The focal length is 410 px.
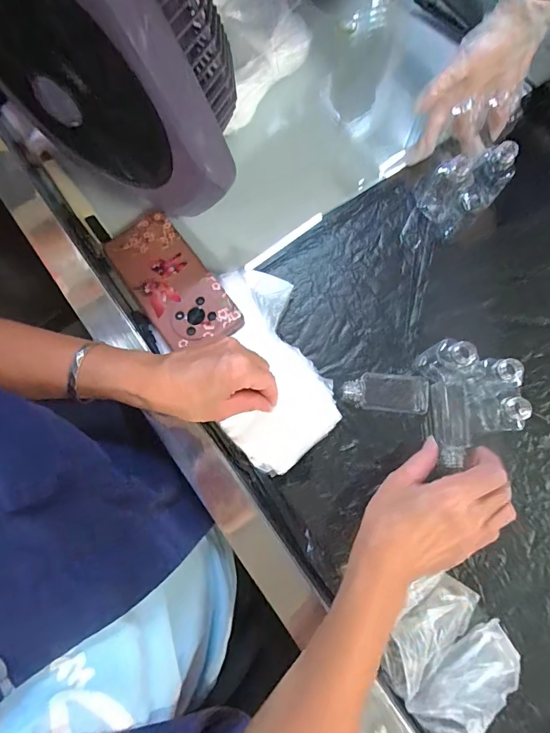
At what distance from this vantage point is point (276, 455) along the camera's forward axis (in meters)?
0.393

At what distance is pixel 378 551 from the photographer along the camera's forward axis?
0.959 feet

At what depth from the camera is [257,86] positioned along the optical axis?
0.443m

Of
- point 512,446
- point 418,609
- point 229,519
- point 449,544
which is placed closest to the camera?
point 449,544

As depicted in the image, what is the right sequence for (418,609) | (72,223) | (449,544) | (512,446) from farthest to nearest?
(72,223), (512,446), (418,609), (449,544)

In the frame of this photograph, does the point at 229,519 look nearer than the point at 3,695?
No

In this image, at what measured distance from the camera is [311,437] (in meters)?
0.399

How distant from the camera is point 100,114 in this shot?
0.341 metres

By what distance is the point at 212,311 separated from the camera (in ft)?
1.310

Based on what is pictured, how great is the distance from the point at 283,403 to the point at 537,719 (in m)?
0.348

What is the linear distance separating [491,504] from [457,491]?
37 mm

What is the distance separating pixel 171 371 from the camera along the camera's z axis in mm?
324

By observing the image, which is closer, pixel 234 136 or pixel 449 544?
pixel 449 544

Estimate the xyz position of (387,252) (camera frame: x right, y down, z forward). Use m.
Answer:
(0.121, -0.123, 0.442)

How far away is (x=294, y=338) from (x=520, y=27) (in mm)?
342

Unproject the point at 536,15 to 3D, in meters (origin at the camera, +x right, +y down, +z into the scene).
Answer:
(0.226, -0.303, 0.353)

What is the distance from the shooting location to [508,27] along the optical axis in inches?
14.48

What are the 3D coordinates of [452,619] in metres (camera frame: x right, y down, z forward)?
(0.151, 0.215, 0.348)

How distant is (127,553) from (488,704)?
0.309 m

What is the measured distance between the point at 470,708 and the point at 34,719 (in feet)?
1.027

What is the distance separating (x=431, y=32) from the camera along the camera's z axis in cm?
54.5

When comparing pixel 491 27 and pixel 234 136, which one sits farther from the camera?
pixel 234 136

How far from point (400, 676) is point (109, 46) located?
52.5cm
